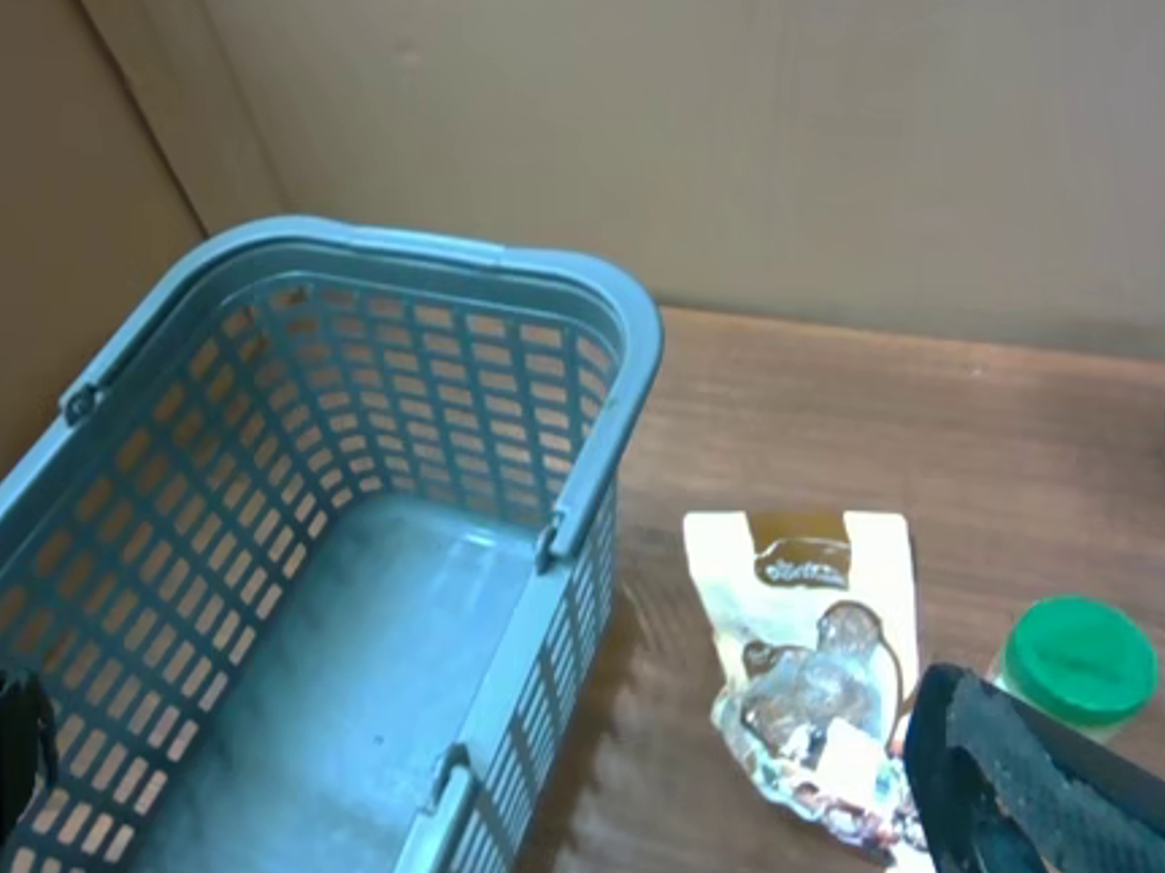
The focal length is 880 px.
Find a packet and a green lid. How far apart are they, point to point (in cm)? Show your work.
Packet: at (804, 577), depth ≈ 57.9 cm
Green lid: at (1079, 655), depth ≈ 46.9 cm
Difference across the image ≈ 11.0 cm
Depth difference = 57.9 − 46.9 = 11.0 cm
Total distance = √(difference across the image² + depth difference²) = √(11.0² + 11.0²) = 15.6 cm
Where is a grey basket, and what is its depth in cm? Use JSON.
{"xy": [282, 555], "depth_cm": 64.3}
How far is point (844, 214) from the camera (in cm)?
69.2
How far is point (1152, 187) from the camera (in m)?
0.589
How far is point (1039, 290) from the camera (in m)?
0.679
